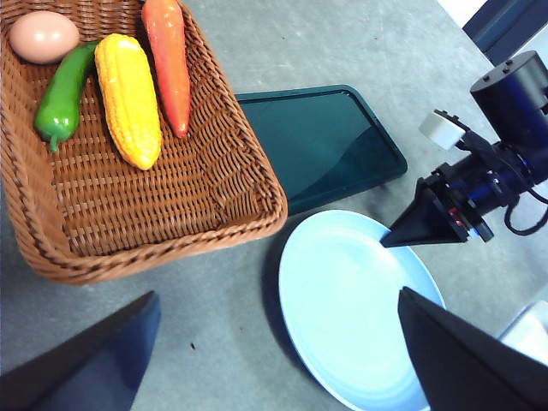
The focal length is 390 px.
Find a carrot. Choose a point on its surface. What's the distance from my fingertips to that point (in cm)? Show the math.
Where the fingertips would meet: pixel (283, 299), depth ~ 12.3 cm
Carrot: pixel (168, 59), depth ~ 38.1 cm
Ahead = object depth - fingertip depth = 38.1 - 12.3 = 25.8 cm
Right of the fingertips ~ -11.0 cm
Down from the fingertips ~ -17.3 cm
Distance = sqrt(ahead**2 + right**2 + down**2) = sqrt(25.8**2 + (-11.0)**2 + (-17.3)**2) = 33.0 cm
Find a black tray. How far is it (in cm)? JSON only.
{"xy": [321, 141], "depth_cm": 49.8}
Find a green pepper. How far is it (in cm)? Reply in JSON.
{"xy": [57, 98], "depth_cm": 31.8}
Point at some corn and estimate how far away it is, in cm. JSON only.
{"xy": [128, 98], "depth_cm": 33.2}
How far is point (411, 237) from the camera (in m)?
0.416
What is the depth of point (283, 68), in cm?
55.0
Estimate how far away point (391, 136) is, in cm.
58.4
